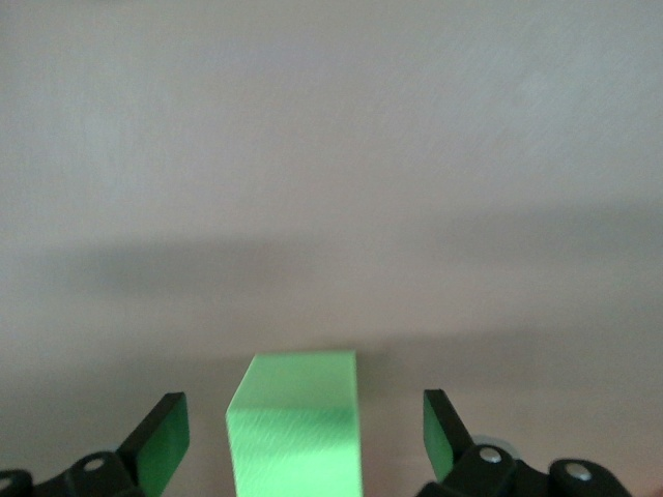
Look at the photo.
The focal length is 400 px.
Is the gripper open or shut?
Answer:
The gripper is open.
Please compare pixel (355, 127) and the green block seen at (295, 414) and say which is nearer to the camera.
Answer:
the green block seen at (295, 414)
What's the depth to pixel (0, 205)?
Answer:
9.0 inches.
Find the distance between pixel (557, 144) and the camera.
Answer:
Close to 8.2 inches.
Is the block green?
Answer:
Yes, light green.
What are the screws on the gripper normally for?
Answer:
Fastening parts together.
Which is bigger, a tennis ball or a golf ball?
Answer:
A tennis ball.
